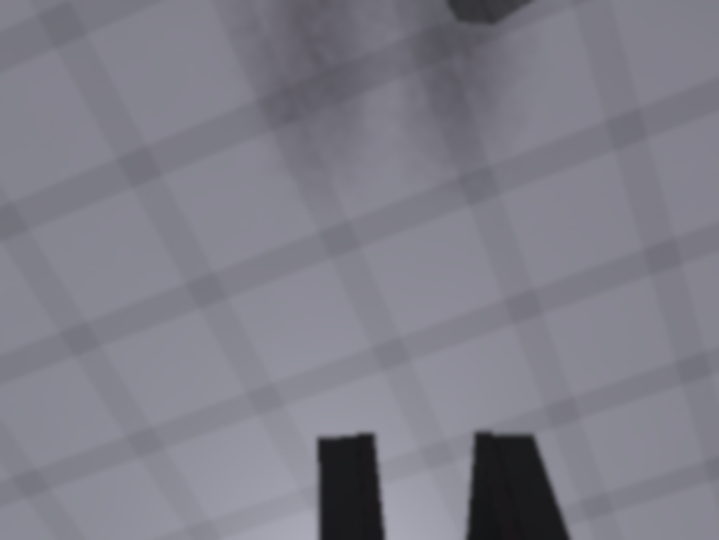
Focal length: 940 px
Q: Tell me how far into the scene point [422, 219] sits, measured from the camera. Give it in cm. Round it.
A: It's about 11 centimetres away.
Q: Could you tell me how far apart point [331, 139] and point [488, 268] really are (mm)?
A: About 25 millimetres, straight-line.
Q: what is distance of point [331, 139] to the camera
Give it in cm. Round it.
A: 10 centimetres or so.
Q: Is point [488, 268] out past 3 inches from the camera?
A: Yes.
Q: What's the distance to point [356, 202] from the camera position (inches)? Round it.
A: It's 4 inches away.
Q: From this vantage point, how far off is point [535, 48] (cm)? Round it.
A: Somewhere near 10 centimetres.
